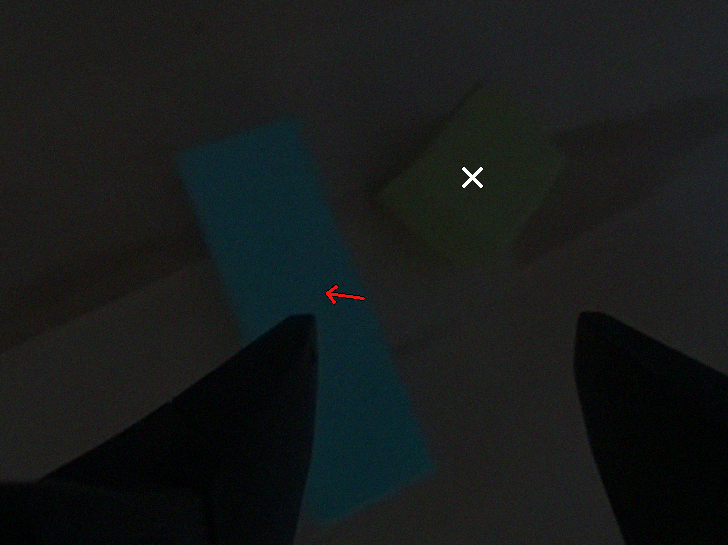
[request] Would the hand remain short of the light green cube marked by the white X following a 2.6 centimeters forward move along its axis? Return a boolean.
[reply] true
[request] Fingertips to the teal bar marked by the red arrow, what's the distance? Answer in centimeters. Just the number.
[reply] 5.4
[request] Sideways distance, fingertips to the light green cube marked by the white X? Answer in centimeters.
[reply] right 0.8
